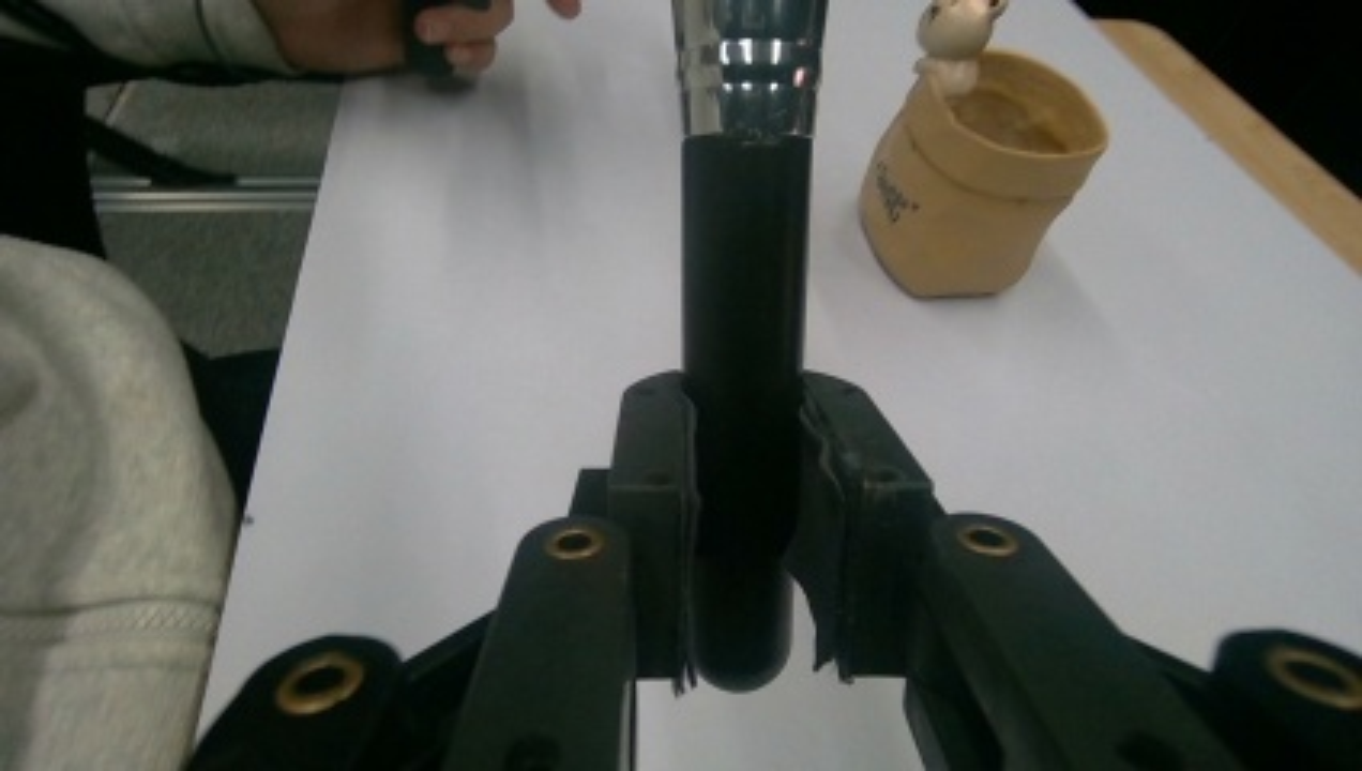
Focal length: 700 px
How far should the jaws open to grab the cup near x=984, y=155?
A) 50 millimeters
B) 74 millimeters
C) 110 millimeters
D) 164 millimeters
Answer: B)
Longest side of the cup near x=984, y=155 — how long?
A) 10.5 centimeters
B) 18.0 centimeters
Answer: A)
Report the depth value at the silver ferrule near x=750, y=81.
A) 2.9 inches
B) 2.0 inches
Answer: A)
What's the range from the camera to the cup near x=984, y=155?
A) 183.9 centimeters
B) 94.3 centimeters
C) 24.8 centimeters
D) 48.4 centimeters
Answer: C)
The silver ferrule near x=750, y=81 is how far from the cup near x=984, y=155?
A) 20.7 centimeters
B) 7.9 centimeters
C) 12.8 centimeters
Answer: A)
